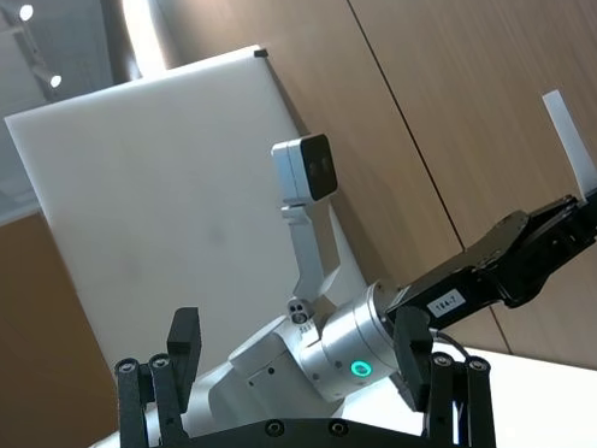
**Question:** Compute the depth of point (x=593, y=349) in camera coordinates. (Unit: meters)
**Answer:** 0.569

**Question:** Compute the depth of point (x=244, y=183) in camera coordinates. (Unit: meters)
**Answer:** 0.946

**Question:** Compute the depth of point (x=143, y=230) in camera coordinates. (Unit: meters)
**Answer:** 0.854

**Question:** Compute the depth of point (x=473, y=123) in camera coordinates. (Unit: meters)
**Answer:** 0.585

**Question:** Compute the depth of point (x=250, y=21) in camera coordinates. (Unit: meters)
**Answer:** 1.008

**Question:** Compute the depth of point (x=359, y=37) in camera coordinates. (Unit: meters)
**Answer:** 0.710

